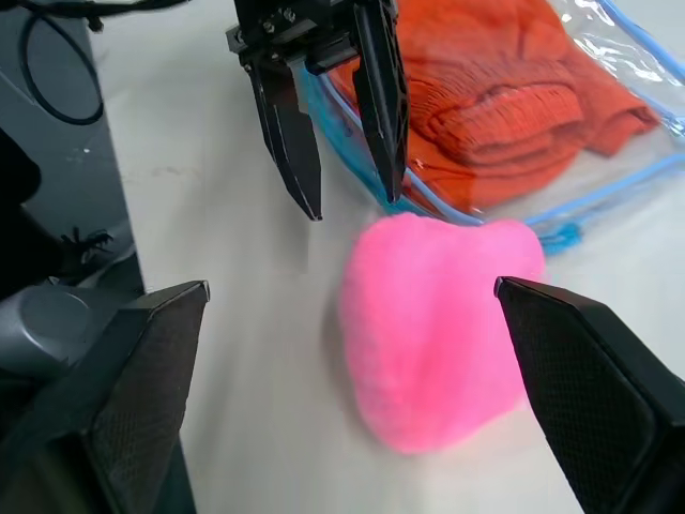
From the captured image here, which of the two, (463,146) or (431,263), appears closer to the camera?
(431,263)

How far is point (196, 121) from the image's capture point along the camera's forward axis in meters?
0.30

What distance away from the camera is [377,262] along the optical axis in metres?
0.17

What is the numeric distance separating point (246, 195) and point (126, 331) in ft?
0.68

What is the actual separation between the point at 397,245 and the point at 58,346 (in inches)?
11.86

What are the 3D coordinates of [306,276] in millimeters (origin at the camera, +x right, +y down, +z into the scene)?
(-17, 12, 249)

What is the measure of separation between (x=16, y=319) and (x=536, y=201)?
38.3cm

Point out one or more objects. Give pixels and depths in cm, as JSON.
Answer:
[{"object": "bright orange folded cloth", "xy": [504, 92], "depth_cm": 26.1}]

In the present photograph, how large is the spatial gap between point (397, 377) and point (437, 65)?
0.672ft

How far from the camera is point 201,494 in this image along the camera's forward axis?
0.20 metres

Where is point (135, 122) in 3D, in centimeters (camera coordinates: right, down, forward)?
(-14.7, -9.8, 30.8)

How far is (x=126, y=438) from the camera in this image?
0.202 feet

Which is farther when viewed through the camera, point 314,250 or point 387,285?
point 314,250

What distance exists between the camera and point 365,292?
0.17 metres

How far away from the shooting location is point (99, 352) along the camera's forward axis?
66mm

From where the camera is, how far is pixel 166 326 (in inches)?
3.02

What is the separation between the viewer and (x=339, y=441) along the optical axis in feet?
0.67

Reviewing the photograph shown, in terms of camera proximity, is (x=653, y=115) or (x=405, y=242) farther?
(x=653, y=115)
